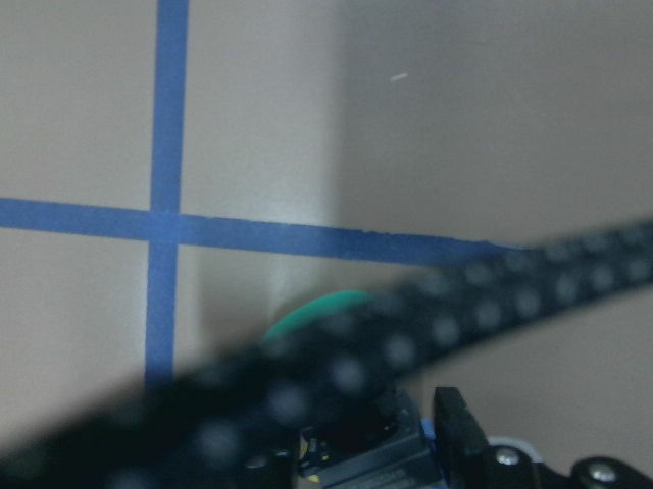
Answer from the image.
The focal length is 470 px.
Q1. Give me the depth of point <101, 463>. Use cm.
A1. 12.6 cm

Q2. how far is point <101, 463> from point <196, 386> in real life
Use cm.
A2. 3.1 cm

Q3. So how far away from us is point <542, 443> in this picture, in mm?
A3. 168 mm

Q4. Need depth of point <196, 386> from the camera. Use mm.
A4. 143 mm

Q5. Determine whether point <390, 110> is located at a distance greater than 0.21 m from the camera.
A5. no

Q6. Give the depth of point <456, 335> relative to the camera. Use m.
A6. 0.165 m

